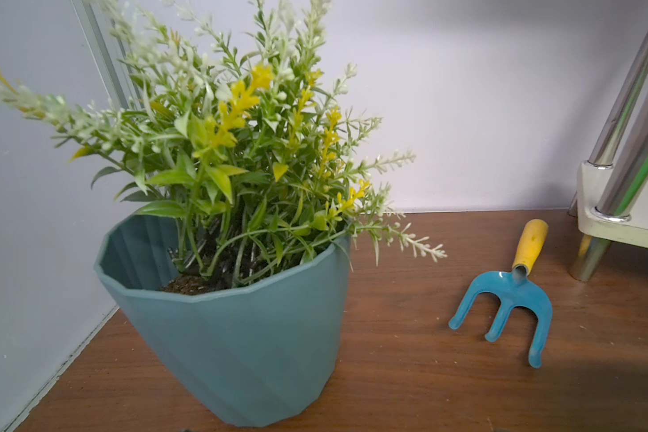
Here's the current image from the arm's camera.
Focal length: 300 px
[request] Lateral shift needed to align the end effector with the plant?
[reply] 4.0 cm left.
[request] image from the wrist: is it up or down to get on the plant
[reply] Up.
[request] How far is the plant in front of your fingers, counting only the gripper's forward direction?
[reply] 5.8 cm.
